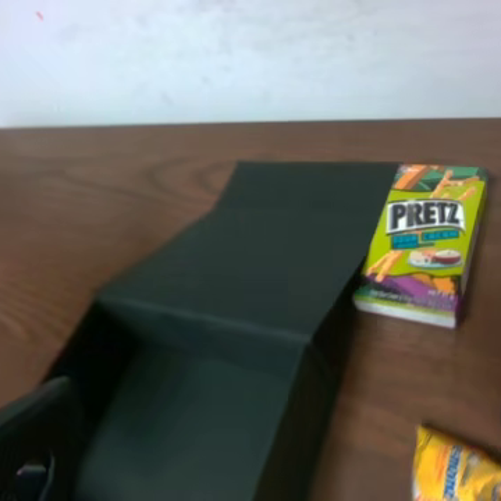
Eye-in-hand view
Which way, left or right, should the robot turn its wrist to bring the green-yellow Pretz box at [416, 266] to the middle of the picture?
right
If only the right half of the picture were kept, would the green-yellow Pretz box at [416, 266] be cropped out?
no
